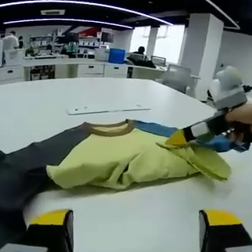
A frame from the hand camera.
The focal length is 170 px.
[request] From where the camera is, is the spot at (183, 26) the more distant one compared to the long white strip @ (107, 109)? (Y/N)
[reply] Y
[request] whats closer to the camera the spot at (123, 17) or the spot at (53, 186)
[reply] spot at (53, 186)
[request] Which is further into the scene, the spot at (176, 165) or the spot at (55, 27)?
[reply] spot at (55, 27)
[request] The spot at (150, 75) closer than the spot at (185, 219)? (Y/N)
[reply] N
[request] Q: distance between the spot at (55, 27) and the long white strip @ (107, 109) in feet? Roughly is fine. Just the number.
[reply] 23
